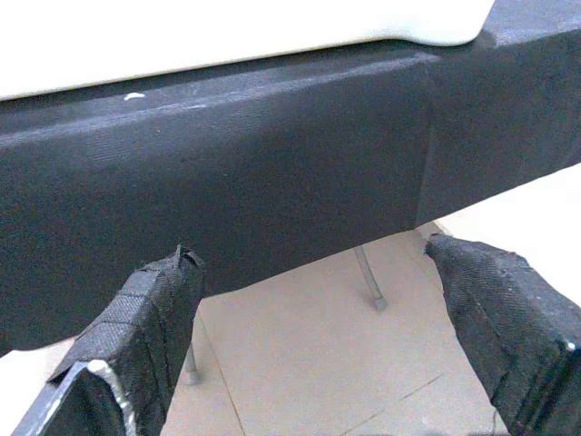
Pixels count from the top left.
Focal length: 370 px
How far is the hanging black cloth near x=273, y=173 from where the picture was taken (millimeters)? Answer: 198 mm or so.
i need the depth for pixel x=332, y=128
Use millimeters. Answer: About 198 mm from the camera.
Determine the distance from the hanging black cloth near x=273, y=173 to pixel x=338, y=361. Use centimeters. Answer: Just about 70.1 cm.
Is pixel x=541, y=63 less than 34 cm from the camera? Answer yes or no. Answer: yes
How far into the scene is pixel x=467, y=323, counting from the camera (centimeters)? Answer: It's about 8.5 cm away.
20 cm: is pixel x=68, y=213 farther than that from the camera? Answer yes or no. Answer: no
